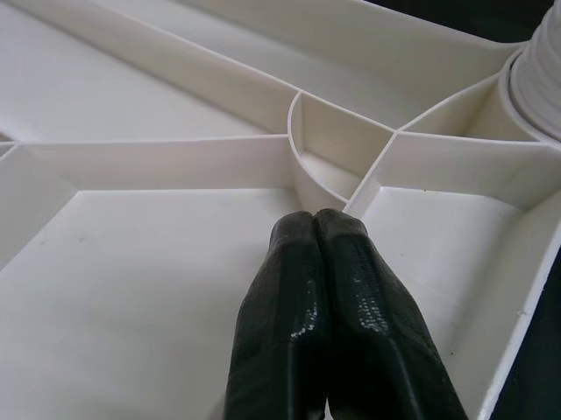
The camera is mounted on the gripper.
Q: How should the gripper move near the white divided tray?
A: Move slowly and keep the fingertips clear of the thin divider walls so they don't knock or scrape them.
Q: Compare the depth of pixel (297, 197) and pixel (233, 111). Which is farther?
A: Pixel (233, 111)
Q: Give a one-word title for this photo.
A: Compartments
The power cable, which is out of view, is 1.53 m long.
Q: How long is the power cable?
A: The power cable is 1.53 m long.
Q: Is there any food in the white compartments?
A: No, none is visible.
